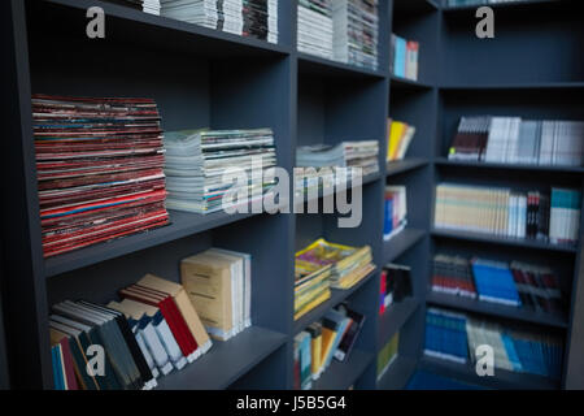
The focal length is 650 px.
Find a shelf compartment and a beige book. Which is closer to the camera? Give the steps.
Shelf compartment: at (501, 241), depth ≈ 277.9 cm
Beige book: at (210, 291), depth ≈ 174.0 cm
Comparison: 174.0 < 277.9
Answer: beige book
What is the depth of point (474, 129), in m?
2.873
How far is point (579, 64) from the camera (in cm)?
275.0
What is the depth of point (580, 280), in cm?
262.1
